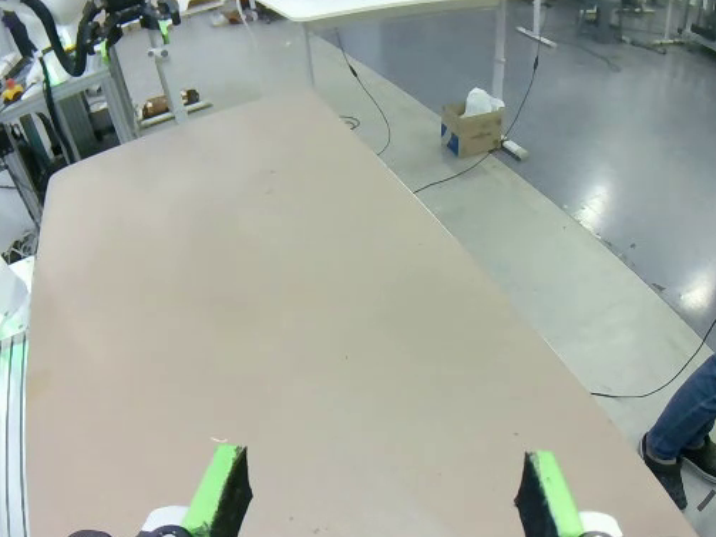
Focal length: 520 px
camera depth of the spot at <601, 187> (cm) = 233
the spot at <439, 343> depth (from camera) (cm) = 56
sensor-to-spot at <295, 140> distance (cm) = 93
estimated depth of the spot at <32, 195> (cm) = 225
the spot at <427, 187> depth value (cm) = 243
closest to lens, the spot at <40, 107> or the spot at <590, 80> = spot at <40, 107>
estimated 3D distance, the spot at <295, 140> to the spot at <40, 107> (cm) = 183
